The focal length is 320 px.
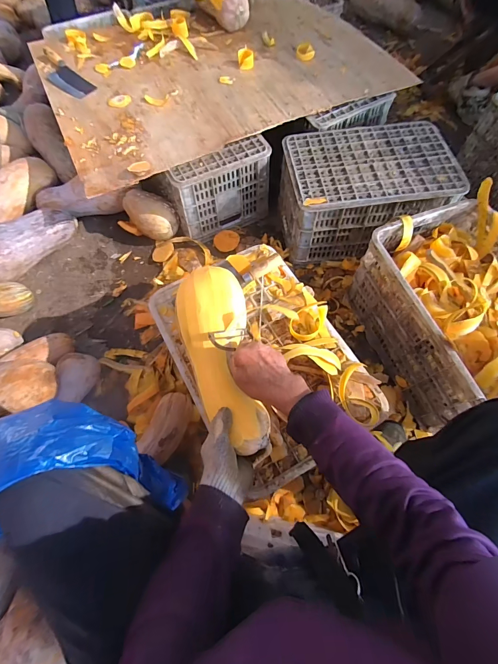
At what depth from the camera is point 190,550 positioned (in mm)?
401

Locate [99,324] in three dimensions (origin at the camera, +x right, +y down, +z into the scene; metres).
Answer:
(-0.496, -0.026, 1.045)

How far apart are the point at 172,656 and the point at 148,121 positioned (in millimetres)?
1255

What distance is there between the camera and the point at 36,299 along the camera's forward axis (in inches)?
42.34

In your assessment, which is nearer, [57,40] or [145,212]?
[145,212]

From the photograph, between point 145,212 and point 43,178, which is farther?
point 43,178

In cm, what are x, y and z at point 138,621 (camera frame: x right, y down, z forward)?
(-12.2, 32.1, 35.0)

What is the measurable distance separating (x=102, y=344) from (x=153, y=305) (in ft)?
1.247

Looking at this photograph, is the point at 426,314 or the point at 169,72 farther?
the point at 169,72

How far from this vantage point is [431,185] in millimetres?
921

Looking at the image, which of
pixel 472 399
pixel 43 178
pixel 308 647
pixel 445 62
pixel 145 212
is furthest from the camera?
pixel 445 62

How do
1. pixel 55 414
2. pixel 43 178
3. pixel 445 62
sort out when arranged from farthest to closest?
pixel 445 62
pixel 43 178
pixel 55 414

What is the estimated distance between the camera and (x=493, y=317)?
2.515 ft

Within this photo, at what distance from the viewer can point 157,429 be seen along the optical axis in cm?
79.9

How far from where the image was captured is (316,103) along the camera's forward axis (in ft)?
3.436

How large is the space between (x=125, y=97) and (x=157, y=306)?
817 millimetres

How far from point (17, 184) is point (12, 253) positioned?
0.315 meters

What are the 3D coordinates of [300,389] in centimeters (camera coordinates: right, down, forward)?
(7.4, 8.3, 45.4)

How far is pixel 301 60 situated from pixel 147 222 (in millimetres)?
829

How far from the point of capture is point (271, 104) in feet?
3.447

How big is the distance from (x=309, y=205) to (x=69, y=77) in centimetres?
97.1

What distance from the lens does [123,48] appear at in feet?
3.840

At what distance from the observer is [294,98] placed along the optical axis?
41.84 inches
